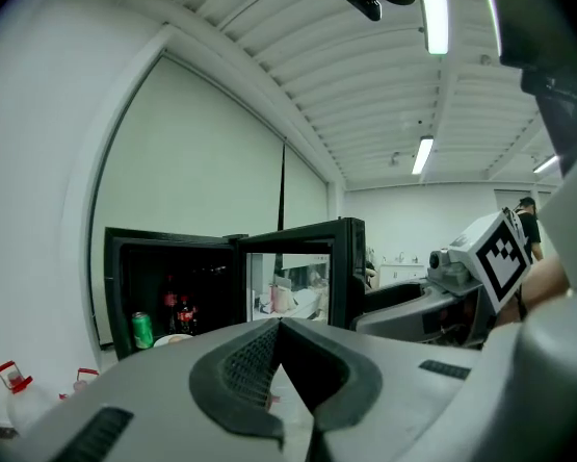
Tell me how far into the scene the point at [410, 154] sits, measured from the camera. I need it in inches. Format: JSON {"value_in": 108.1}
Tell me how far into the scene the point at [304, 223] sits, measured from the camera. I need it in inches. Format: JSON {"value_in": 102.0}
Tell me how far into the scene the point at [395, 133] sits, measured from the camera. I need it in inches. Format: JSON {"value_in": 88.5}
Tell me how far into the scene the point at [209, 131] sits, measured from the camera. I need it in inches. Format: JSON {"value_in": 45.5}
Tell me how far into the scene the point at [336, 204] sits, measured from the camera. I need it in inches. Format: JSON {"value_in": 144.4}
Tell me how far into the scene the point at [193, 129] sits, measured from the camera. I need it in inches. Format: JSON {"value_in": 40.3}
